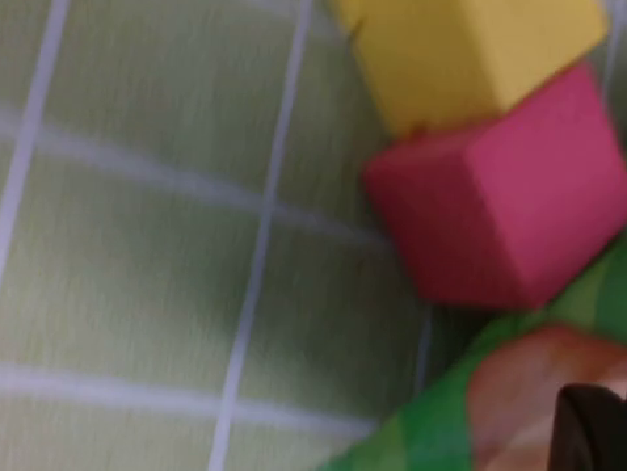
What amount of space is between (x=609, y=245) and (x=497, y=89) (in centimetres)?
4.4

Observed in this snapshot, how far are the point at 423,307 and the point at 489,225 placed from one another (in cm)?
4.0

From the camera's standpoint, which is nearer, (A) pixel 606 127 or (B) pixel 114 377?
(B) pixel 114 377

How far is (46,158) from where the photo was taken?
0.137 meters

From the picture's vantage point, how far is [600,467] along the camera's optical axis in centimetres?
8.8

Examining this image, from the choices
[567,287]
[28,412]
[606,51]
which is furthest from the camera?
[606,51]

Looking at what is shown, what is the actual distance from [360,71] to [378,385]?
0.069 m

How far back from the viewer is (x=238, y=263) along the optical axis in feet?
0.515

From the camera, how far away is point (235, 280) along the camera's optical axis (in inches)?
6.16

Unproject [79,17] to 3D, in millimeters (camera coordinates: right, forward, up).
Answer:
(-41, 141, 39)

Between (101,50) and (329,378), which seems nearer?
(101,50)

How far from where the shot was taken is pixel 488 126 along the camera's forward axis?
5.84 inches

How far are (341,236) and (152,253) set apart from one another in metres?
0.043

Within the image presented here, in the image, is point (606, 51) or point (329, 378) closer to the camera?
point (329, 378)

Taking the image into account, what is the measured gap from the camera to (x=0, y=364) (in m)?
0.132

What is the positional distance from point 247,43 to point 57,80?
1.55 inches

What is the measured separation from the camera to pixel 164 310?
0.148 meters

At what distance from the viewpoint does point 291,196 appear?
0.165m

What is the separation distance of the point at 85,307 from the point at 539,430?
0.083 m

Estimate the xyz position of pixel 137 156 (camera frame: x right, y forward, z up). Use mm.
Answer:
(-33, 146, 15)

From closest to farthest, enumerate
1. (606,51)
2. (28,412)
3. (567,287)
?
(28,412), (567,287), (606,51)

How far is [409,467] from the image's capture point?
5.84 inches

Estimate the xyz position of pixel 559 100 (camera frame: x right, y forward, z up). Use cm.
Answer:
(4.8, 15.7, 2.6)
